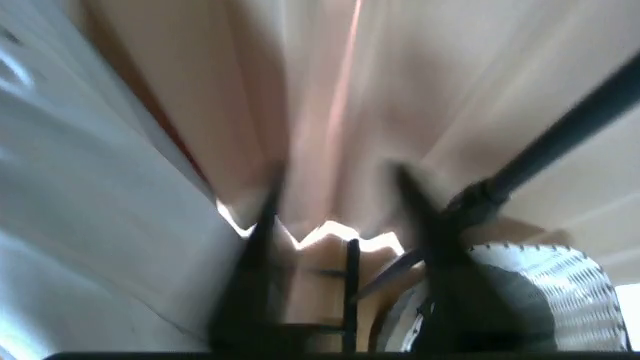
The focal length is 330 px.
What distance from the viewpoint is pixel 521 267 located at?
0.699 metres

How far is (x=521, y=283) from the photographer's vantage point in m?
0.739

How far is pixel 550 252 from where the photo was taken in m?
0.637

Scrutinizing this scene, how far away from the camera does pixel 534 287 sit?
72.5 cm
